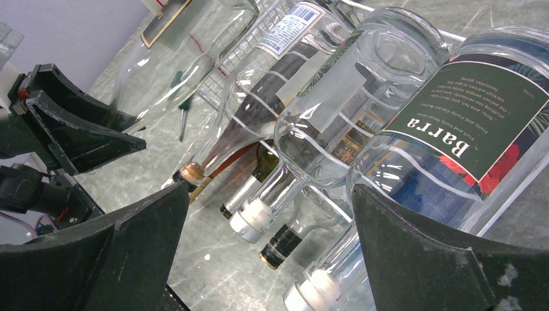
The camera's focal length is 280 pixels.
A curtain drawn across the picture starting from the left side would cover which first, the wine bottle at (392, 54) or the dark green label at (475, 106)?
The wine bottle
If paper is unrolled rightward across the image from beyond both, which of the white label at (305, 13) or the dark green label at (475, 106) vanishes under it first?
The white label
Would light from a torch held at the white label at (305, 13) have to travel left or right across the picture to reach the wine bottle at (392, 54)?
Right
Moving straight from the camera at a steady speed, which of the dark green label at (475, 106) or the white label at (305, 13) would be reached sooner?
The dark green label
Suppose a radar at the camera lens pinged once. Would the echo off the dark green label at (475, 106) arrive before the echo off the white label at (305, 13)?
Yes
